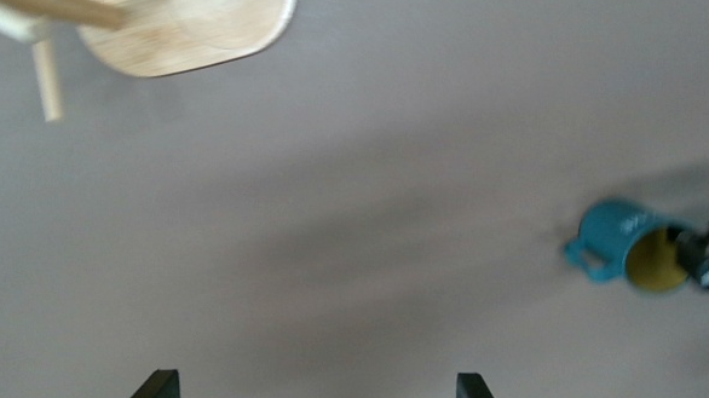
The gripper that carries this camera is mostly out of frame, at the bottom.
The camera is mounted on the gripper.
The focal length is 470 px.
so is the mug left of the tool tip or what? No
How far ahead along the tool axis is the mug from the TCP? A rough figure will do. 291 millimetres
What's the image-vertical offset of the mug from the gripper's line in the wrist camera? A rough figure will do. Up by 1 millimetre
